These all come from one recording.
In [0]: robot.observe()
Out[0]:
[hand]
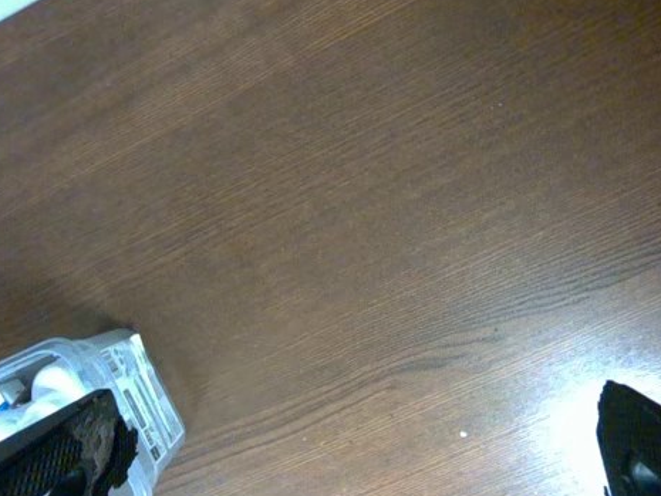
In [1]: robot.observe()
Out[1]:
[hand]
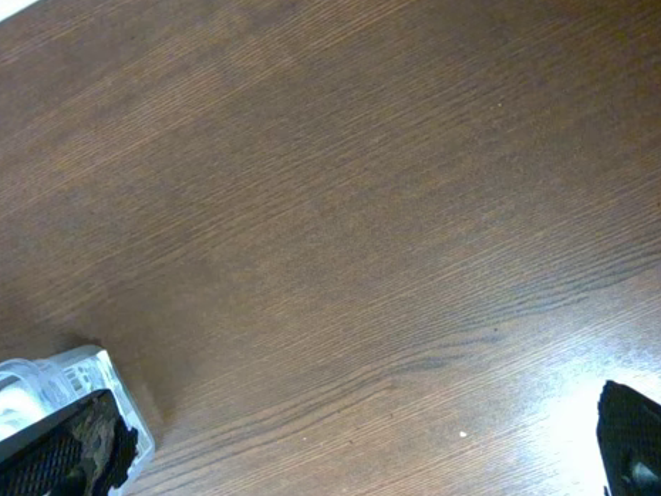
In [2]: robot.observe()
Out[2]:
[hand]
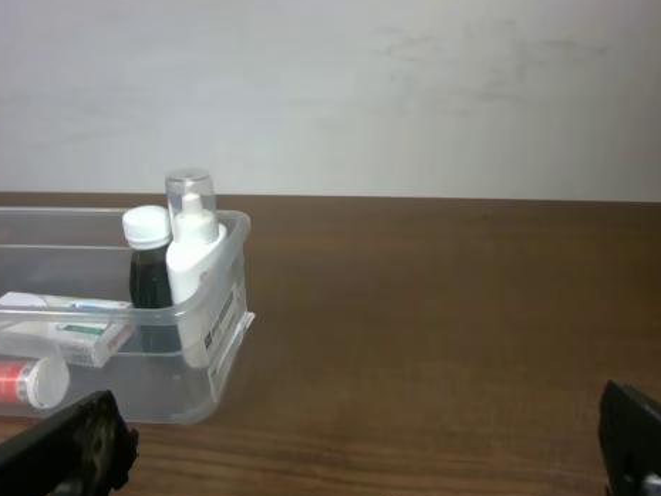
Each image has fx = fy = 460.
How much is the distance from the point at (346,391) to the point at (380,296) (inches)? 4.7 inches
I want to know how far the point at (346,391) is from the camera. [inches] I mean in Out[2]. 12.9 inches
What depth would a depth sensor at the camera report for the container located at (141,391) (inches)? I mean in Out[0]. 14.0 inches
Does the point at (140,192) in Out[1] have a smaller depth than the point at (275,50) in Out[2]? yep
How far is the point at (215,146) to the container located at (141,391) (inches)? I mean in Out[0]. 7.9 inches
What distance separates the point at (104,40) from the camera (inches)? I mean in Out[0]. 15.3 inches
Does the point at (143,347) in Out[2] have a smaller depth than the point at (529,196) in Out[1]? yep
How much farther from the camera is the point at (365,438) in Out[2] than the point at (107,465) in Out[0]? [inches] 8.2 inches
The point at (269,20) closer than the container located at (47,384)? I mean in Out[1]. nope
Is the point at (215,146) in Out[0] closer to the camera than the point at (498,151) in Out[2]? yep
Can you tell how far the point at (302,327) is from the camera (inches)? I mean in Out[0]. 15.1 inches
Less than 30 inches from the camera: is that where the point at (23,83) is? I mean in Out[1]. yep
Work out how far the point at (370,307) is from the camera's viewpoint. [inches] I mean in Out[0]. 14.9 inches
